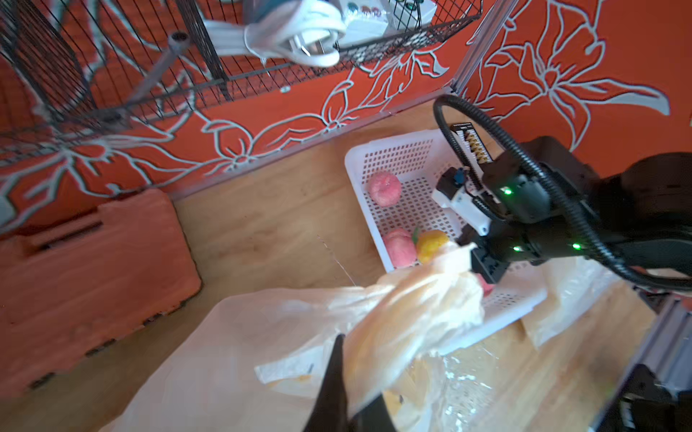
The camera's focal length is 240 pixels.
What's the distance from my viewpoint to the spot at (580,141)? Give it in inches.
23.6 in

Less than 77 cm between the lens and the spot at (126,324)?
yes

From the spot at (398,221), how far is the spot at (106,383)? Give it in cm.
52.5 cm

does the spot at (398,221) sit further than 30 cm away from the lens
yes

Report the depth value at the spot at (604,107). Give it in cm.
54.0 cm

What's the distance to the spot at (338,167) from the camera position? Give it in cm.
55.8 cm

